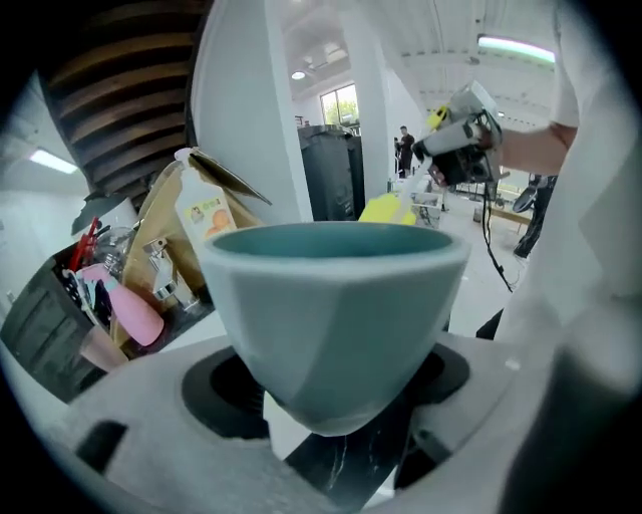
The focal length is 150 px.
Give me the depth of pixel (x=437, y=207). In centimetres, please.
The camera is 75.6 centimetres from pixel (x=437, y=207).

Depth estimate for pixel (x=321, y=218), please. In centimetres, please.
Estimated at 110.9 centimetres.

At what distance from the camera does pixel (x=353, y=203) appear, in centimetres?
Pixel (x=353, y=203) sits about 135.7 centimetres away.

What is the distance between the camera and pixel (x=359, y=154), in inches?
That's 51.4 inches.

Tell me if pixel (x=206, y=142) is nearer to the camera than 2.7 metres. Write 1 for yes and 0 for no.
1

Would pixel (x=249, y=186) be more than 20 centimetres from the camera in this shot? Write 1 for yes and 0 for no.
1

